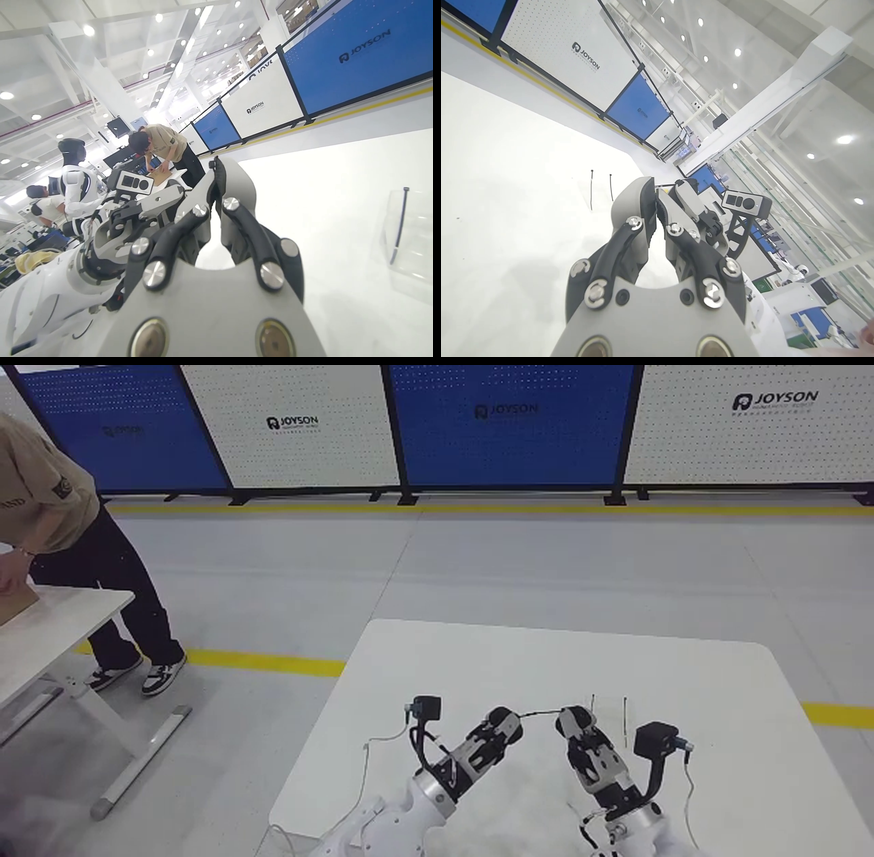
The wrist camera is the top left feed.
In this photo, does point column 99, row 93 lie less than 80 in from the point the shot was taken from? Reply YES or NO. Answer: NO
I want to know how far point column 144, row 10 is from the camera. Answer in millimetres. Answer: 3588 mm
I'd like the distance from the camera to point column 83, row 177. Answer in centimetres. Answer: 125.6 cm
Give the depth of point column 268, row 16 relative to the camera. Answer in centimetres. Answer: 517.8 cm
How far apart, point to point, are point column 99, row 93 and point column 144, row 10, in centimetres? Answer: 231.6 cm
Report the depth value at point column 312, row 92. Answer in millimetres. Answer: 2014 mm
